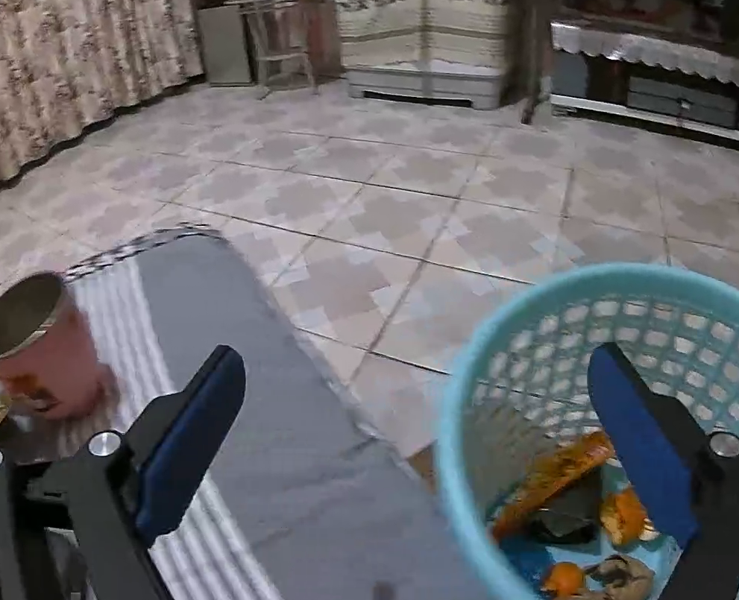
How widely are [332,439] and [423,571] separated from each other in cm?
8.4

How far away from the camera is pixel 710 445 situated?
64 millimetres

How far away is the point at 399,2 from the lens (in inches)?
64.02

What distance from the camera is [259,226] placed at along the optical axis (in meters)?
1.281

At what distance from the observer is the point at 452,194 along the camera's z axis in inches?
51.97

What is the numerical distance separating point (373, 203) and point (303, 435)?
1.139 meters

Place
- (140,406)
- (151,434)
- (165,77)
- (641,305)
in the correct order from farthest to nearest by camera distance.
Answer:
1. (165,77)
2. (641,305)
3. (140,406)
4. (151,434)

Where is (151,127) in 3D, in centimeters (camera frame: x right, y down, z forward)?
(-115.7, -84.6, 208.9)

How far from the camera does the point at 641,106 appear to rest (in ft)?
5.022

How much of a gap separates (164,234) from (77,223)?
1.378m

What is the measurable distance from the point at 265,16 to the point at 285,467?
8.471ft

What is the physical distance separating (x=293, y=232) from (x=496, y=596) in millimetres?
1164

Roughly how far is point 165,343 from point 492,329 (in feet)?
0.680

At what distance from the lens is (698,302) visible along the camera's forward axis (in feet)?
0.836

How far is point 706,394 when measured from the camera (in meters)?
0.275

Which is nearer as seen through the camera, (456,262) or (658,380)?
(658,380)

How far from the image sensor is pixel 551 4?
5.129 ft

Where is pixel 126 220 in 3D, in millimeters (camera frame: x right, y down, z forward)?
(-828, -237, 1392)

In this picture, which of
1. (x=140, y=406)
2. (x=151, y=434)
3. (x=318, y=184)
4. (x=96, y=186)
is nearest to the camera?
(x=151, y=434)

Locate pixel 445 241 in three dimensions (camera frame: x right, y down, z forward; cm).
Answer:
(19.2, -14.6, 115.3)

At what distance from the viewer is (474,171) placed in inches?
55.71

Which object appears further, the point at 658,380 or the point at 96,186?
the point at 96,186

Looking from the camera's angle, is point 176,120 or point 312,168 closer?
point 312,168
